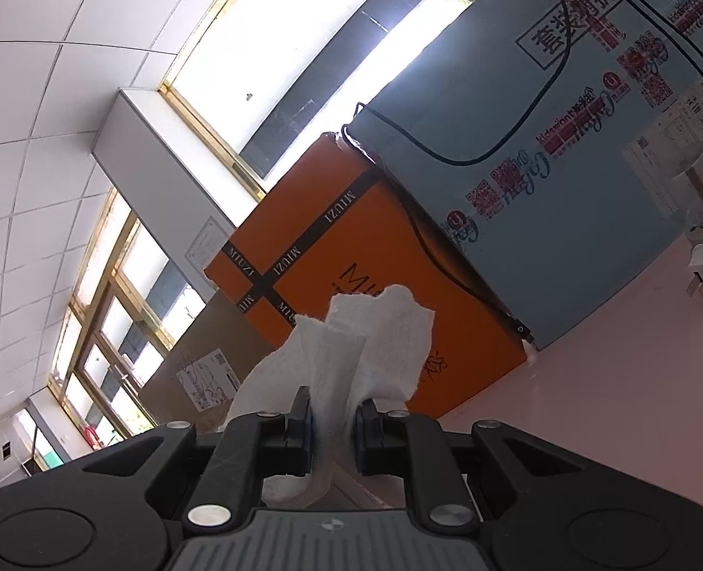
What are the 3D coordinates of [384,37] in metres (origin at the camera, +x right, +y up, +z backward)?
(0.298, 2.064, -2.988)

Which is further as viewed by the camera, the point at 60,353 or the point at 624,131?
the point at 60,353

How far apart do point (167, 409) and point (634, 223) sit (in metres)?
0.72

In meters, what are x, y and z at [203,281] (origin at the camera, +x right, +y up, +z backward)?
(-0.775, 0.026, -2.077)

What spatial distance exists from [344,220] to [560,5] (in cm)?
28.5

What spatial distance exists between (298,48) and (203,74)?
97.1 centimetres

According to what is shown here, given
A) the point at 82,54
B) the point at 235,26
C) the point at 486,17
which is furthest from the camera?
the point at 235,26

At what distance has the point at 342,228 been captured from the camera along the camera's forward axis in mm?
372

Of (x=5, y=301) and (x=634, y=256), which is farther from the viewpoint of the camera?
(x=5, y=301)

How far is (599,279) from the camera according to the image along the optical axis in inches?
12.50

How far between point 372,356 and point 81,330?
4.21 metres

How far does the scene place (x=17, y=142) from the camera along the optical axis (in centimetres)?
152.9

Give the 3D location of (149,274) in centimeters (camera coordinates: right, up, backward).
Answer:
(-161.9, 9.8, -304.4)

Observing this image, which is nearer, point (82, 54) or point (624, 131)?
point (624, 131)

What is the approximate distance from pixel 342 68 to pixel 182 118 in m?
1.56

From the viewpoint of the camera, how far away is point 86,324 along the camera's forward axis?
330.2 centimetres

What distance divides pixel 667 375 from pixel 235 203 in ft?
6.85

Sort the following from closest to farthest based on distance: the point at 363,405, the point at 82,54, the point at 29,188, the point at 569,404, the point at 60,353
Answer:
the point at 363,405
the point at 569,404
the point at 82,54
the point at 29,188
the point at 60,353

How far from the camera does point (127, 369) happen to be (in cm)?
343.9

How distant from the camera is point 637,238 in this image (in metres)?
0.30

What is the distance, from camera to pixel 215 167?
2.15 metres

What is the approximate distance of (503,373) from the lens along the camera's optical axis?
37.2 cm

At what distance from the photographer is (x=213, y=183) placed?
2.02 meters
